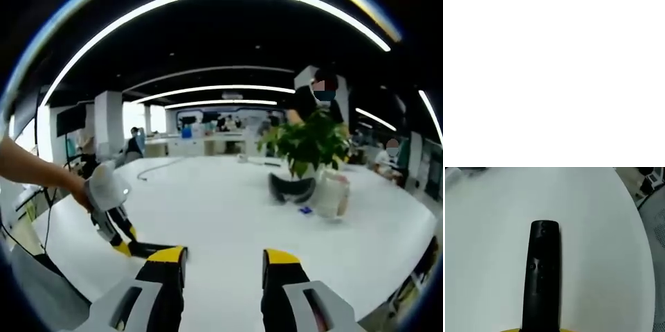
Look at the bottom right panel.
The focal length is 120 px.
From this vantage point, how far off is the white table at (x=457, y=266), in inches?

It's roughly 5.5 in from the lens.

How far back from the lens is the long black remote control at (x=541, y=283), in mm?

It's 116 mm away.

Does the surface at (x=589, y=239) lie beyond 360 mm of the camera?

nope

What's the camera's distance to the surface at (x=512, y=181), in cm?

23.7 cm from the camera.

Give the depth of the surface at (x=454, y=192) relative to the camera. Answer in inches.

The depth is 9.3 in.

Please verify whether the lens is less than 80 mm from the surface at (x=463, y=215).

nope

